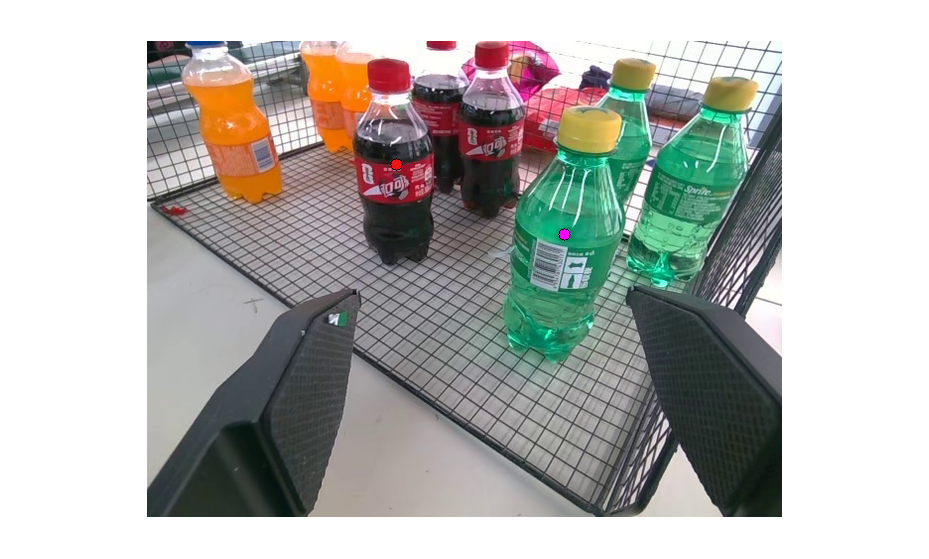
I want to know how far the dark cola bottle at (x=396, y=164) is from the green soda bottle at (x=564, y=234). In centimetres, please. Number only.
14.2
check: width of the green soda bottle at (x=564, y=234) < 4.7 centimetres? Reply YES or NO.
NO
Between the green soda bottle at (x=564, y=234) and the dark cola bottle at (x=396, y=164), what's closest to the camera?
green soda bottle
